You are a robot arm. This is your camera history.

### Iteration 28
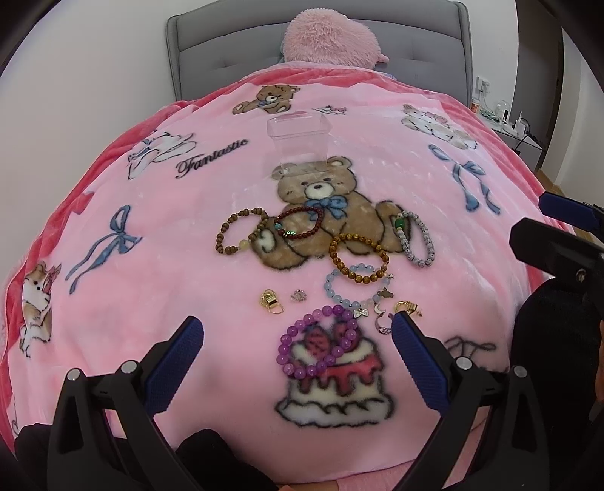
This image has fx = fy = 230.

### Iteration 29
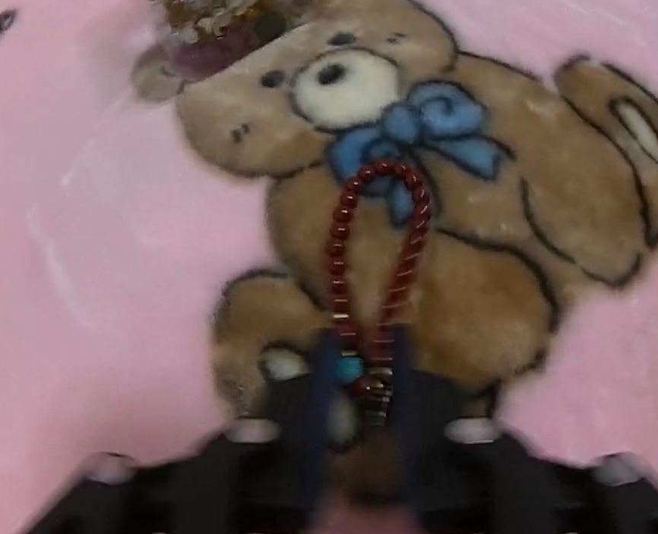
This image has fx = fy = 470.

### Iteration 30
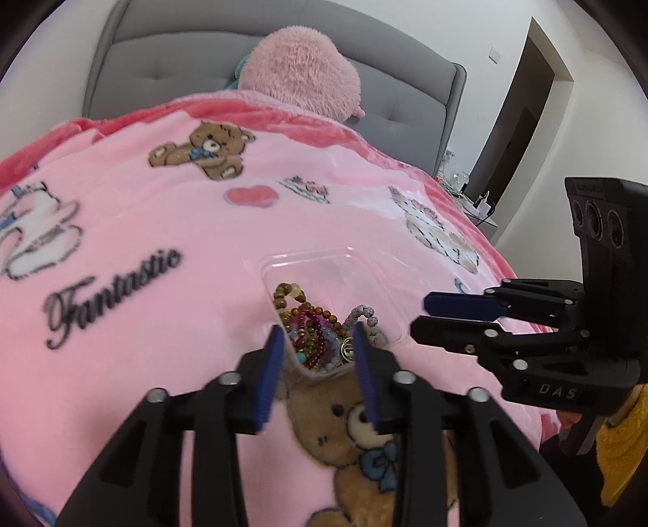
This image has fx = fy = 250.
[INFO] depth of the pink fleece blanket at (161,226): 238 mm
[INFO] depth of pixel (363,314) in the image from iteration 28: 203 mm
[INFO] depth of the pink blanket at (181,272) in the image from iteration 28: 250 mm
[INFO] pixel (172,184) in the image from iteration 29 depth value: 154 mm
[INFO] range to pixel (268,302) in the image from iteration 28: 221 mm
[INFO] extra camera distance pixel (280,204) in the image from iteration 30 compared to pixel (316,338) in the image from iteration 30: 141 mm
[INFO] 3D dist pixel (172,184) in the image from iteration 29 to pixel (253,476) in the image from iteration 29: 109 mm
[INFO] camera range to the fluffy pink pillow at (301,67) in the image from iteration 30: 530 mm
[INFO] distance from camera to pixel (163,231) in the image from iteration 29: 145 mm
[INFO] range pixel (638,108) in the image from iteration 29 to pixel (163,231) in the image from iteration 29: 185 mm
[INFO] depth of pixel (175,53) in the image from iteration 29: 181 mm
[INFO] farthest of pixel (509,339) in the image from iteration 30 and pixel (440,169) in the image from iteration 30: Pixel (440,169) in the image from iteration 30
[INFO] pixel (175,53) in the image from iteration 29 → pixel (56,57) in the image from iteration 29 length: 78 mm
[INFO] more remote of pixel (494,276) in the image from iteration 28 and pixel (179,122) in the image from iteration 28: Pixel (179,122) in the image from iteration 28
